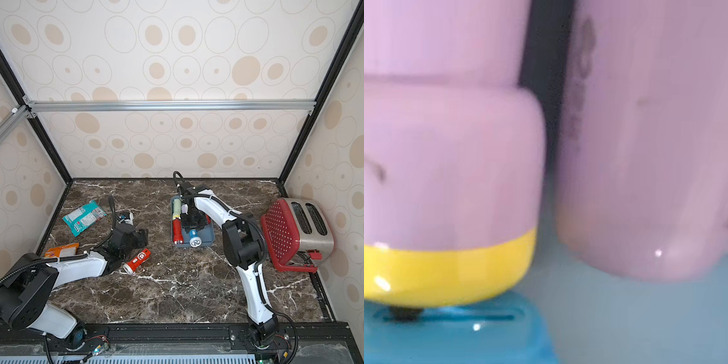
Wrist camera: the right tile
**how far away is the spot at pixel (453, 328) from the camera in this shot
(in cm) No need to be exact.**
Approx. 7cm

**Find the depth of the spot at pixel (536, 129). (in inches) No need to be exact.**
Approx. 3in

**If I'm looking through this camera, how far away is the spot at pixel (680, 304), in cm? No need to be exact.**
Approx. 14cm

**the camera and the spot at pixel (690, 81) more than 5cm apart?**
Yes

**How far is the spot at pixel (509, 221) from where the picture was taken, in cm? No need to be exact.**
Approx. 7cm

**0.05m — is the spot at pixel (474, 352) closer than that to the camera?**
No

